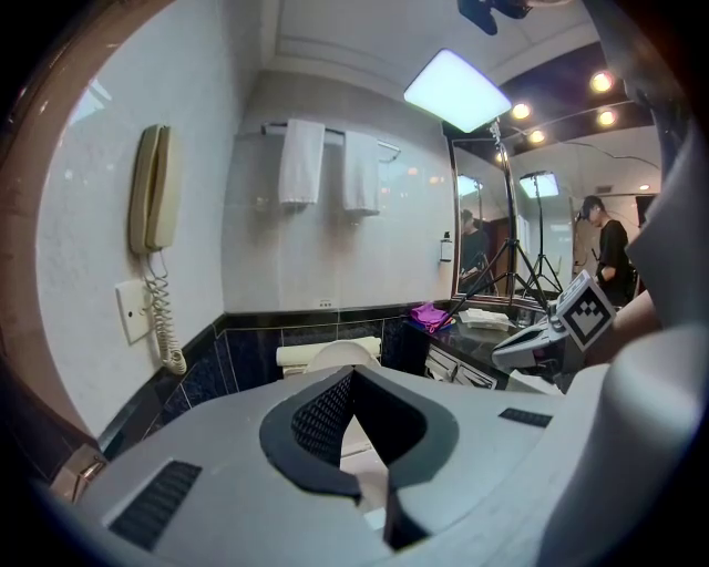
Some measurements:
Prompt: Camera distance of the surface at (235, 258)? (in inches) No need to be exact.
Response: Looks like 21 in.

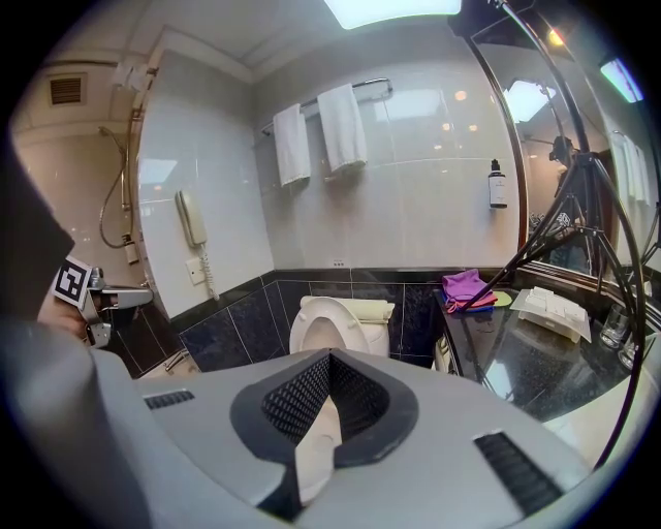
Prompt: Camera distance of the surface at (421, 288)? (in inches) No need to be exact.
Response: Looks like 23 in.

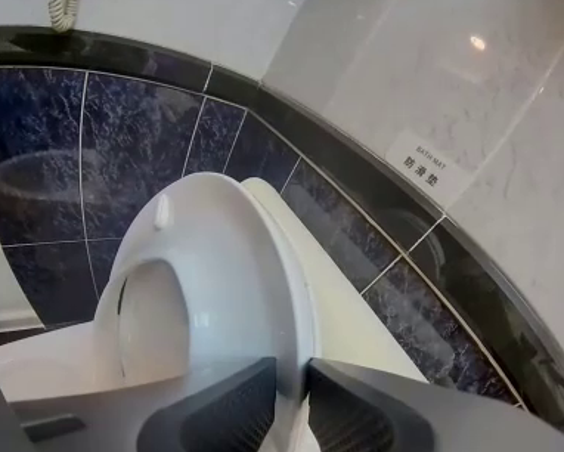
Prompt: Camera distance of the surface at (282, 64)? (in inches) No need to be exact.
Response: Looks like 16 in.

